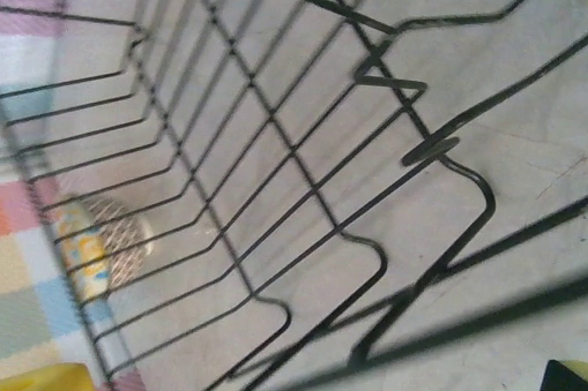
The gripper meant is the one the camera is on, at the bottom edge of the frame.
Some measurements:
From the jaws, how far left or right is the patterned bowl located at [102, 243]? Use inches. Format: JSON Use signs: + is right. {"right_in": -7.7}
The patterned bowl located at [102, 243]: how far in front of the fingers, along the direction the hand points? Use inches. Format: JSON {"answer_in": 11.6}
